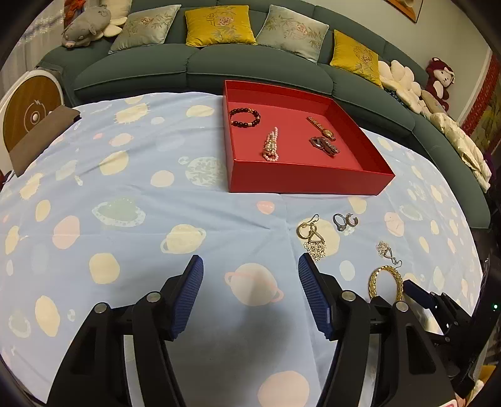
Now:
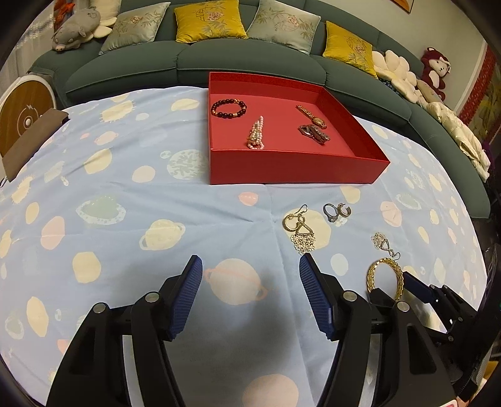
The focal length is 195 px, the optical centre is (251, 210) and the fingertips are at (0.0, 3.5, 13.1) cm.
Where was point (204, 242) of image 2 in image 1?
[224, 247]
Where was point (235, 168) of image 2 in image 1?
[254, 178]
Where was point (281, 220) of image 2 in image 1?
[295, 228]
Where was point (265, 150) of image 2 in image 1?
[281, 162]
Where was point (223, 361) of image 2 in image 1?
[235, 359]
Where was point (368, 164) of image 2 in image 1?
[374, 177]
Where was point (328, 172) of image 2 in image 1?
[338, 184]
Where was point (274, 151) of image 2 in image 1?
[289, 163]
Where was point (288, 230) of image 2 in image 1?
[302, 237]
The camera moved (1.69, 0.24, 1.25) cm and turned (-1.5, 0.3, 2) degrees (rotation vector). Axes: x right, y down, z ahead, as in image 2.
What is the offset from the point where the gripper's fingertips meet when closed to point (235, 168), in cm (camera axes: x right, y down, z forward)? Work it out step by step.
Match in image 1: (254, 178)
Lens distortion: small
Corrected for the turn = (254, 178) rotated by (1.5, -0.3, -2) degrees = (252, 173)
Disparity in x = 252 − 235 = 17 px
Pixels from centre = 252 − 251 = 1 px
Depth = (focal length × move right − pixels from centre × move ahead) ÷ disparity = (195 × 1.69 − 1 × 1.25) ÷ 17 = (329.55 − 1.25) ÷ 17 = 328.3 ÷ 17 = 19.3 cm
Right of the camera = (x − centre x) × depth ÷ focal length = (235 − 251) × 19.3 ÷ 195 = -1.6 cm
Down from the camera = (y − centre y) × depth ÷ focal length = (168 − 210) × 19.3 ÷ 195 = -4.2 cm
Offset = (right, down, depth) − fingertips = (-1.6, -4.2, 19.3) − (0.0, 3.5, 13.1) = (-1.6, -7.7, 6.2) cm
Between the fingers? no
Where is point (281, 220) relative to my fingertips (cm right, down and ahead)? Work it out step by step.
Match in image 1: (295, 228)
Lens distortion: too large to triangulate
Estimated depth ≈ 19.6 cm
Right of the camera = (x − centre x) × depth ÷ focal length = (281 − 251) × 19.6 ÷ 195 = 3.0 cm
Down from the camera = (y − centre y) × depth ÷ focal length = (220 − 210) × 19.6 ÷ 195 = 1.0 cm
Offset = (right, down, depth) − fingertips = (3.0, 1.0, 19.6) − (0.0, 3.5, 13.1) = (3.0, -2.5, 6.5) cm
Between the fingers? no
